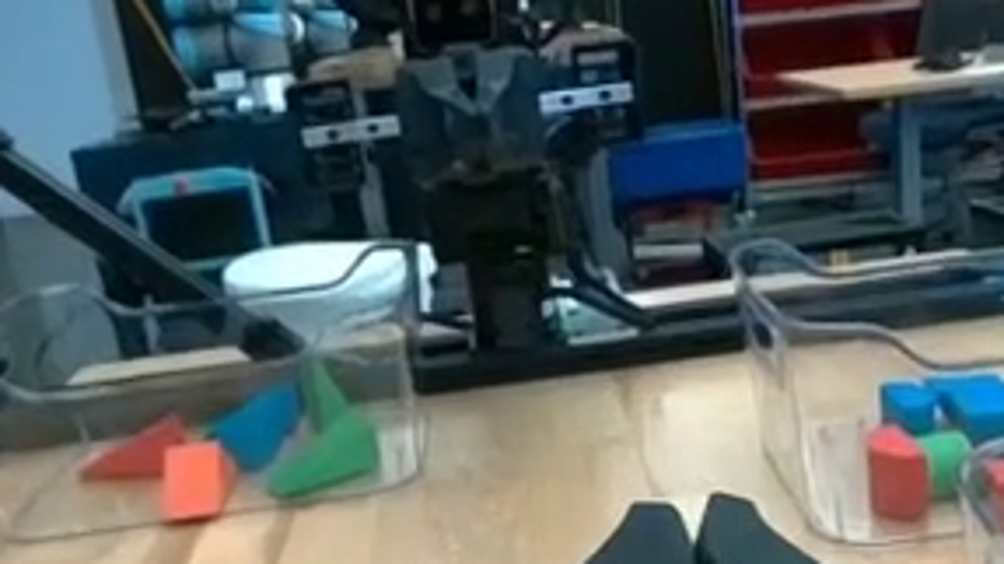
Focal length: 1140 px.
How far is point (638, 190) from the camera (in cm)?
355.3
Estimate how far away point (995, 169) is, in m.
3.489
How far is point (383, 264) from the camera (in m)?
0.716
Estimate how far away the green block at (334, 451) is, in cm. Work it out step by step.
Physical size ≈ 6.0 cm
Opposite edges: (270, 475), (375, 436)
Size in the image = √((375 − 270)² + (475 − 436)²) = 112 px
Distance from the camera = focal length × physical size / size in the image = 1140 × 6.0 / 112 = 61.1 cm
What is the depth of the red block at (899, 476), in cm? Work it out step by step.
Physical size ≈ 3.9 cm
Opposite edges: (899, 429), (899, 516)
Size in the image = 516 − 429 = 87 px
Distance from the camera = focal length × physical size / size in the image = 1140 × 3.9 / 87 = 51.1 cm
